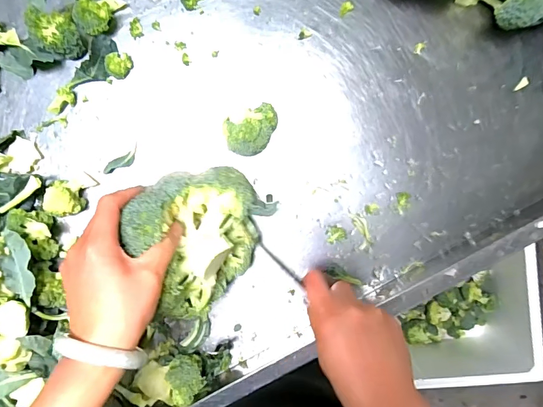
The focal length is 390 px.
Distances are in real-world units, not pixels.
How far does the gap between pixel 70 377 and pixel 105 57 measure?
13.28 inches

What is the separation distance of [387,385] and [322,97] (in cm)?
30.0

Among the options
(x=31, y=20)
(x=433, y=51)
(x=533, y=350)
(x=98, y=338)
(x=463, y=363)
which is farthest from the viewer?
(x=463, y=363)

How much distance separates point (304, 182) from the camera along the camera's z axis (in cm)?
45.7

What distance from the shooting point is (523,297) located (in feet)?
3.249

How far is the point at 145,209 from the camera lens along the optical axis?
31.4 centimetres

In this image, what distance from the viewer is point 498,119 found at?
17.76 inches

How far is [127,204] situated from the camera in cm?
32.1

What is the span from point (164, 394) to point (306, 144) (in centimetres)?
33.7

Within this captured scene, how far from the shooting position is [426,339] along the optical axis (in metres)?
1.147

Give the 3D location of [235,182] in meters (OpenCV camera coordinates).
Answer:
(-0.034, -0.019, 0.350)

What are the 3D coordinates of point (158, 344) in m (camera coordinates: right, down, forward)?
(-0.138, 0.171, 0.460)

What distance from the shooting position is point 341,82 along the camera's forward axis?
446mm

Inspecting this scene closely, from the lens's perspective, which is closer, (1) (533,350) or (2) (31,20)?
(2) (31,20)

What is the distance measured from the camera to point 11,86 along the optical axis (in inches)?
17.36

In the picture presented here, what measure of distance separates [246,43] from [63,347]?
0.356 meters

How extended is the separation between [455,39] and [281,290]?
0.345 meters

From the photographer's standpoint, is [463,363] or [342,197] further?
[463,363]

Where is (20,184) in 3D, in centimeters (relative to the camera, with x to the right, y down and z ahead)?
(-28.8, -2.2, 42.0)

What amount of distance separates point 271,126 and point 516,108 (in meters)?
0.270

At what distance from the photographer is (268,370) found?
0.433m

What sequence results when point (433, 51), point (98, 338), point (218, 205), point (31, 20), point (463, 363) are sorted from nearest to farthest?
point (98, 338) → point (218, 205) → point (31, 20) → point (433, 51) → point (463, 363)

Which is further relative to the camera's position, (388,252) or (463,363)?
(463,363)
